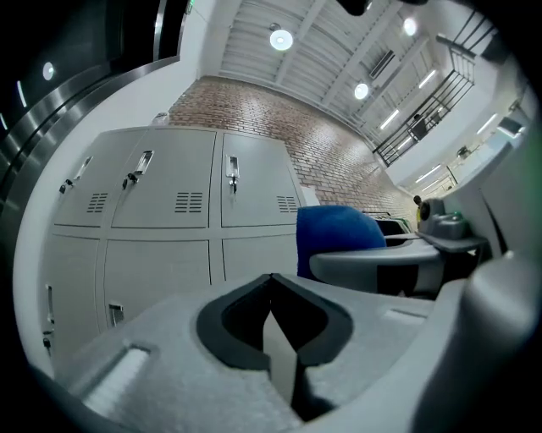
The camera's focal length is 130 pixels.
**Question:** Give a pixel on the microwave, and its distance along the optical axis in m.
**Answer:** The camera can't see the microwave from here.

**Question:** Point to the cloth, then give the depth in m.
**Answer:** [338, 242], 0.10 m

